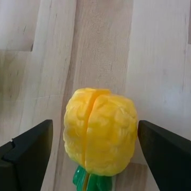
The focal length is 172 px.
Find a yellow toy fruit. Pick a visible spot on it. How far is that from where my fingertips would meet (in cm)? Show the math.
Where the fingertips would meet: at (96, 127), depth ≈ 11.0 cm
Yellow toy fruit: at (100, 131), depth ≈ 9.8 cm
Ahead = object depth - fingertip depth = 9.8 - 11.0 = -1.2 cm
Right of the fingertips ≈ 0.1 cm
Down from the fingertips ≈ 0.1 cm
Distance = √(ahead² + right² + down²) = √((-1.2)² + 0.1² + 0.1²) = 1.2 cm
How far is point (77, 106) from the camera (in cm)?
10.5
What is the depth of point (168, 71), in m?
0.13
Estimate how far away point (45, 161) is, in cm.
9.0
